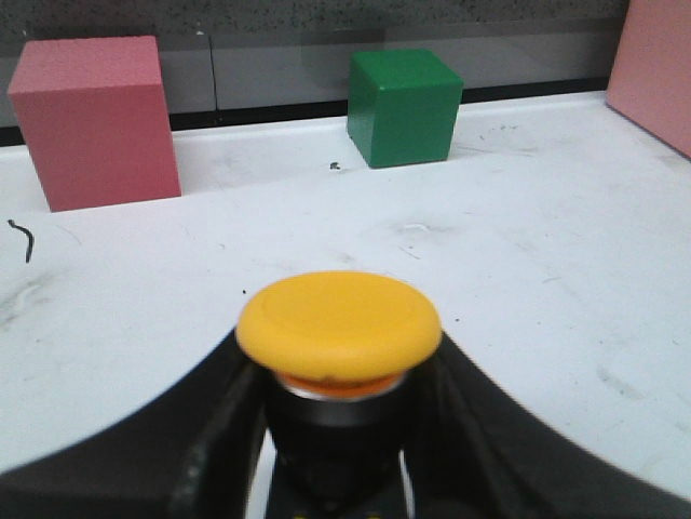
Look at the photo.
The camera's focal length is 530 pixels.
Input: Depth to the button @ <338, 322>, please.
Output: 9.8 cm.
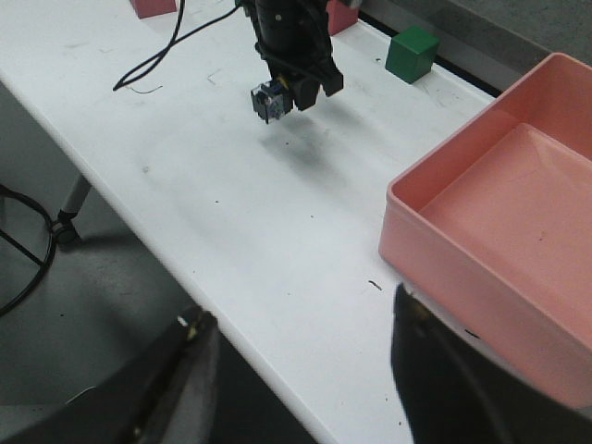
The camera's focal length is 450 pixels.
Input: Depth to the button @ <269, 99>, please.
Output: 49.2 cm.
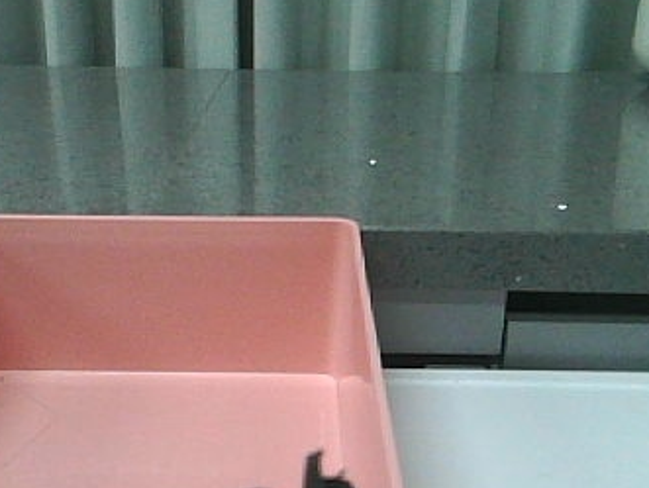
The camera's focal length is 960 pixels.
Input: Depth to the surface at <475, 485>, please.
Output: 49.8 cm.
